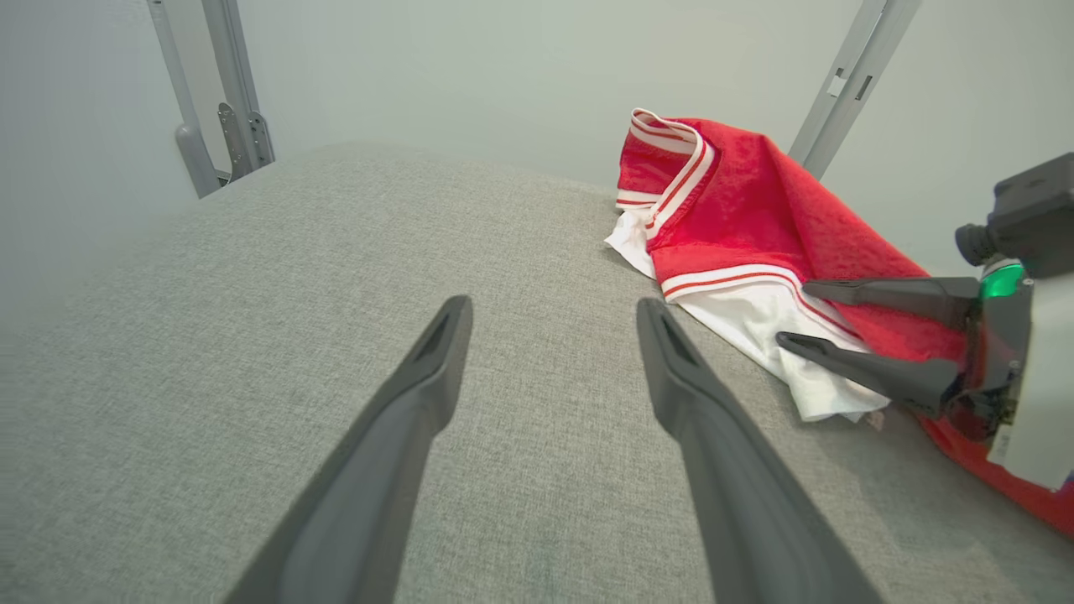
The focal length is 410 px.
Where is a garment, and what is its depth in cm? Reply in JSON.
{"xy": [736, 229], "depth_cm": 28.9}
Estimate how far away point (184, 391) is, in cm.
18.7
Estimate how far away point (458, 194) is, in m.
0.364
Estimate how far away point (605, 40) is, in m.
0.605
